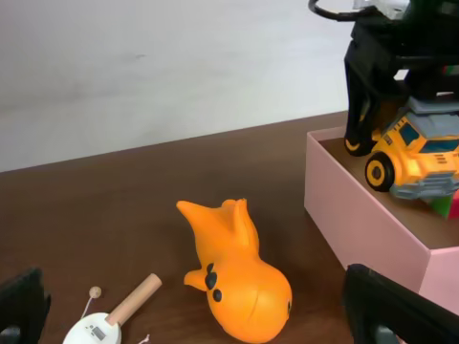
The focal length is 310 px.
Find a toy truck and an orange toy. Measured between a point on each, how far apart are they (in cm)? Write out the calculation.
Toy truck: pixel (414, 166), depth ≈ 22.7 cm
Orange toy: pixel (245, 285), depth ≈ 22.3 cm
Offset in the image plane ≈ 15.2 cm
Depth offset = 22.7 − 22.3 = 0.4 cm
Distance = √(offset in the image plane² + depth offset²) = √(15.2² + 0.4²) = 15.2 cm
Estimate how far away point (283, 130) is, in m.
0.59
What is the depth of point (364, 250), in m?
0.25
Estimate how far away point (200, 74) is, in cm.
57.7
